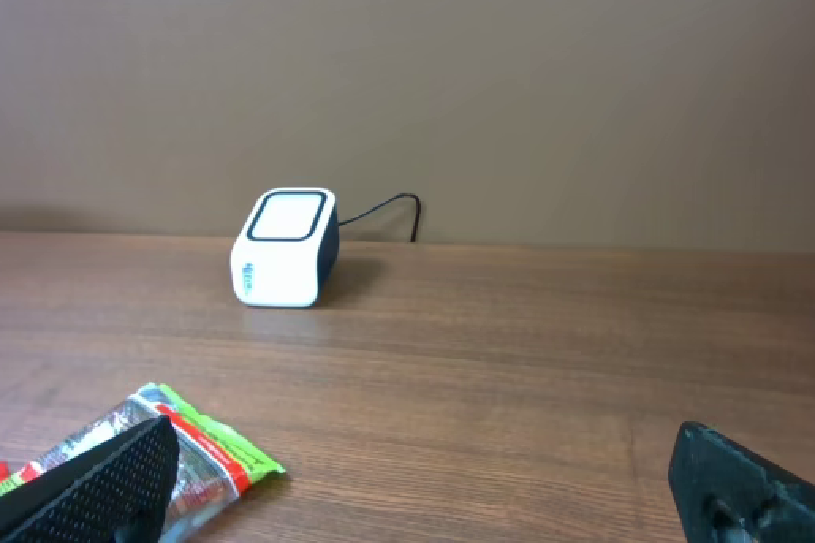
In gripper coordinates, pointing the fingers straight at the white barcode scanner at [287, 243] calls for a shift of 13.7 centimeters to the left and 12.6 centimeters down.
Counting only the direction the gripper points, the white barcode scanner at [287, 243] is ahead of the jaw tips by 39.0 centimeters.
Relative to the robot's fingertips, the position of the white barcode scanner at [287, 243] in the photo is higher.
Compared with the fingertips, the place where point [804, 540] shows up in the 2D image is lower.
